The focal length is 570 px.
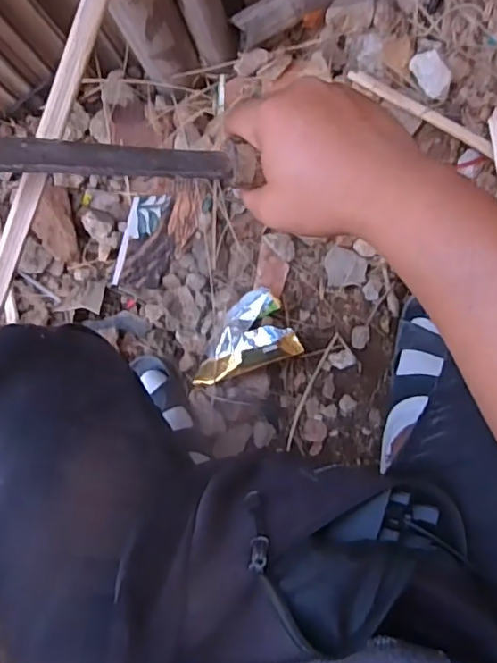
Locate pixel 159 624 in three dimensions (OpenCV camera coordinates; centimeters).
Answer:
(-4.5, 14.6, 28.1)

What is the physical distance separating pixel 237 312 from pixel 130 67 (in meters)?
0.374

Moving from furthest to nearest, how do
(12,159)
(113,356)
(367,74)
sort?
(367,74), (113,356), (12,159)

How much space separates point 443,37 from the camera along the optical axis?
2.364 feet

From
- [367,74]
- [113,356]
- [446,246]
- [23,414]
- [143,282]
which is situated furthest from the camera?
[143,282]

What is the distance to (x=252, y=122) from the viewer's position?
335mm

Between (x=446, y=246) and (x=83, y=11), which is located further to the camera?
(x=83, y=11)

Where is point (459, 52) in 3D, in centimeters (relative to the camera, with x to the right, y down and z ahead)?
(26.7, -35.2, 71.9)

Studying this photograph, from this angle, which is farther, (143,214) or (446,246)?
(143,214)

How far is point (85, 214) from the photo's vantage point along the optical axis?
75.2 cm

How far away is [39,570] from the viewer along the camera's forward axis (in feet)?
1.249

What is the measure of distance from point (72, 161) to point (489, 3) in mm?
639

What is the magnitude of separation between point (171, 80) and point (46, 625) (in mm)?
631

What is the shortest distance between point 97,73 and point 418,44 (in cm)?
42.1

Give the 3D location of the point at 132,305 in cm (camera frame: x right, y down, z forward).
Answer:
(-16.4, -3.7, 80.1)

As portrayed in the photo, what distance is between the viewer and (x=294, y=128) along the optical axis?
31.7 centimetres

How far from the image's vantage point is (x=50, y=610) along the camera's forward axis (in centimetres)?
38.2

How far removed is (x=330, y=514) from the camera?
0.338 metres

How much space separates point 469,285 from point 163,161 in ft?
0.626

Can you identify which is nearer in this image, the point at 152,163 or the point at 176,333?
the point at 152,163

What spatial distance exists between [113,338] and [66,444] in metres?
0.397

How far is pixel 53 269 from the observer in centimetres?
77.4

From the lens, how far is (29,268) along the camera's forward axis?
0.766 metres
